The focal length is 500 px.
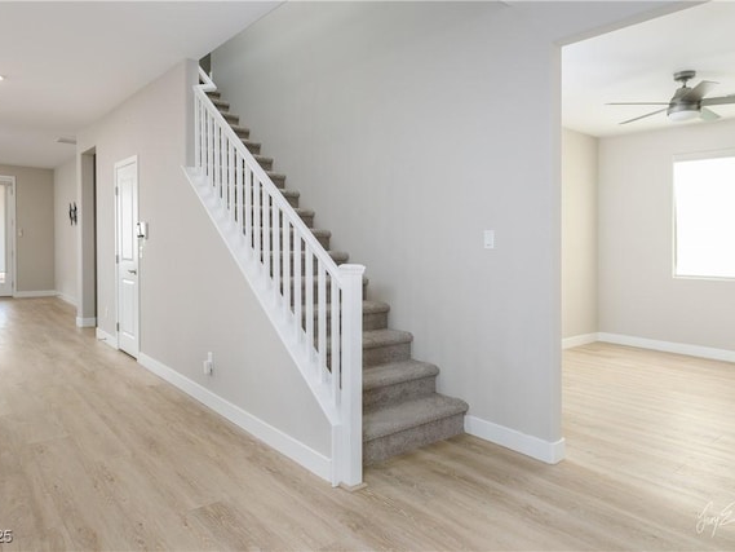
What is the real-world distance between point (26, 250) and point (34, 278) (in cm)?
61

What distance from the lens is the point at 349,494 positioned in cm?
244

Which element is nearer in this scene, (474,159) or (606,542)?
(606,542)

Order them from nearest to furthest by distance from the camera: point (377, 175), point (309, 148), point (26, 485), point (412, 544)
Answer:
1. point (412, 544)
2. point (26, 485)
3. point (377, 175)
4. point (309, 148)

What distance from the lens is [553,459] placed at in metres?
2.82

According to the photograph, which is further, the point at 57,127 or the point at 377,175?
the point at 57,127

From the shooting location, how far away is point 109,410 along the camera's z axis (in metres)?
3.56

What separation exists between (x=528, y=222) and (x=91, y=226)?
6.52 m

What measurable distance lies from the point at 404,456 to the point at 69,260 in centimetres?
915

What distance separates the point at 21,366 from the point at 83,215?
9.66 feet

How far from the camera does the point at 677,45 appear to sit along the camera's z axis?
12.2 ft

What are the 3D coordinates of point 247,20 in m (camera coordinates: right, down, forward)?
(-0.81, -1.72, 3.34)

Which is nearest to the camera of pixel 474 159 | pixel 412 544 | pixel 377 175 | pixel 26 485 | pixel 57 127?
pixel 412 544

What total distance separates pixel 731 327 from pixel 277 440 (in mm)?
5203

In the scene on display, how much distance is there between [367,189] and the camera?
13.2 ft

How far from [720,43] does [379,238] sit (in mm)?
2820

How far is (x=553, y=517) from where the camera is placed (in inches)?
88.9

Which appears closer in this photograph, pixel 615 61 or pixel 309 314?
pixel 309 314

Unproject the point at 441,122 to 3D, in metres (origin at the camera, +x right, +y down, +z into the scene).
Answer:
(0.49, -1.04, 3.40)

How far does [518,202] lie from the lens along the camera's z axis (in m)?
2.94

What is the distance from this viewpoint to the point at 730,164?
562cm

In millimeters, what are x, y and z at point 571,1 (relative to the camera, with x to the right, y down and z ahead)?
(1046, -1407, 2605)

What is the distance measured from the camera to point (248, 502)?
234 cm
